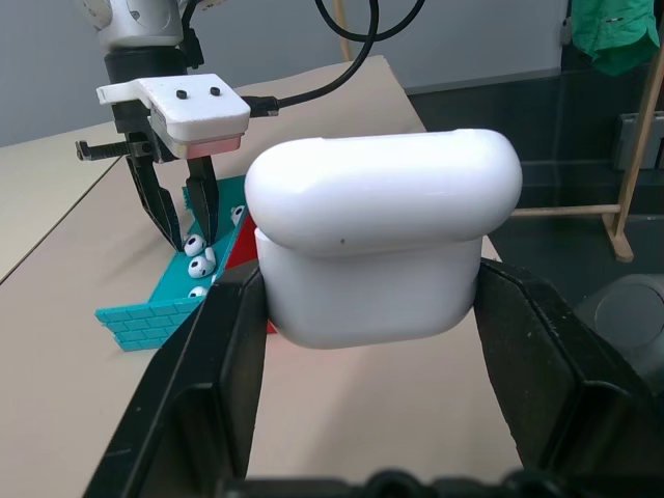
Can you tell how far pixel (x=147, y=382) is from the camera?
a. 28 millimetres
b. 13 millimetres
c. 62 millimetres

c.

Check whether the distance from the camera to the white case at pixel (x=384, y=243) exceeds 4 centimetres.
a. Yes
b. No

a.

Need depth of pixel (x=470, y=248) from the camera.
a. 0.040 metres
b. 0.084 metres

b.

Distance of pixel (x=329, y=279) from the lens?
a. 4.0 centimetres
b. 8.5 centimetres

b.

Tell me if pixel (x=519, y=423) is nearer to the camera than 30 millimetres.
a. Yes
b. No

b.

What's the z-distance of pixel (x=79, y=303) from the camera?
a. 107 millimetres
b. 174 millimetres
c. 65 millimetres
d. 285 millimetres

d.

